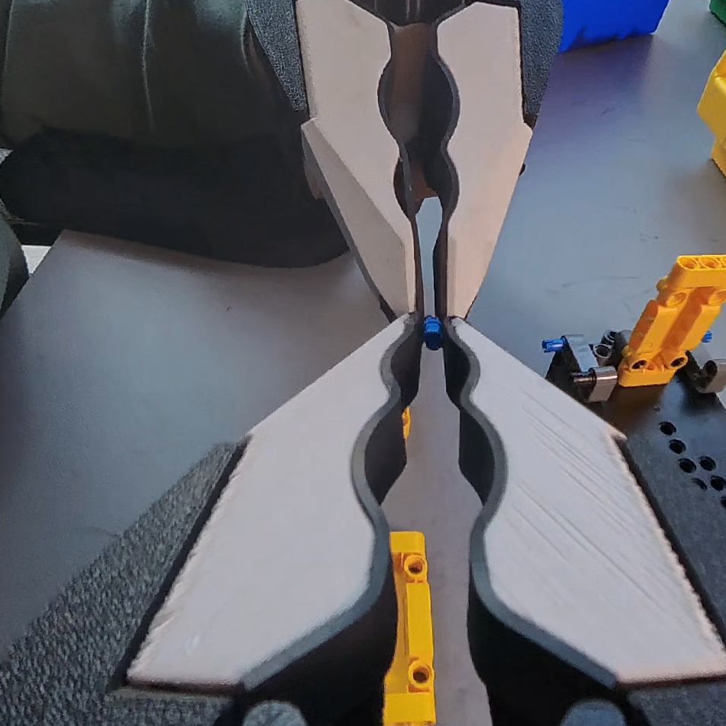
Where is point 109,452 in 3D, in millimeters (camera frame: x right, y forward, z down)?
(-87, 230, 32)

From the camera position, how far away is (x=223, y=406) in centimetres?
24.5

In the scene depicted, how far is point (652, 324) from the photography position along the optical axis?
0.199m

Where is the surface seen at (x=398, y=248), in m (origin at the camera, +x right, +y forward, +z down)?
(0.010, 0.156, -0.028)

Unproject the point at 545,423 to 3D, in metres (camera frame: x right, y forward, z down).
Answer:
(0.030, 0.097, 0.010)

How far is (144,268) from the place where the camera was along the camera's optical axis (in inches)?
11.75

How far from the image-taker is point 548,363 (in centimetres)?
26.6

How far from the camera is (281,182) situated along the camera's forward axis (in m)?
0.317

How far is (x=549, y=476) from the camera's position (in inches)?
3.40

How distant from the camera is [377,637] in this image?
0.231 ft

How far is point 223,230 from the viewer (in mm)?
297

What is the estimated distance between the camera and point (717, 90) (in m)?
0.359
